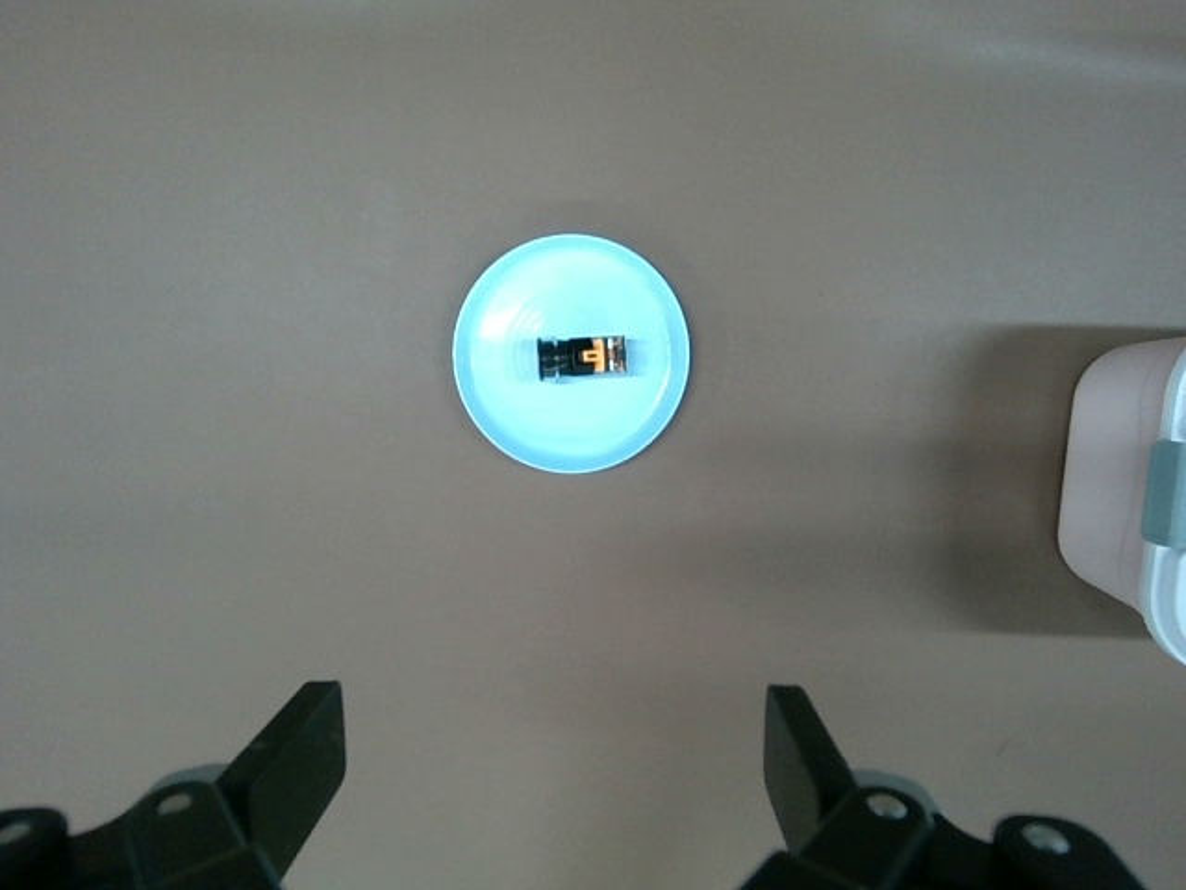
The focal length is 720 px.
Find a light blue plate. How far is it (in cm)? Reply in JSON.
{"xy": [562, 286], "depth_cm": 56.9}
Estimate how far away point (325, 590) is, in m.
0.607
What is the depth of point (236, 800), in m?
0.113
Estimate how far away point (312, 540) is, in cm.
60.2
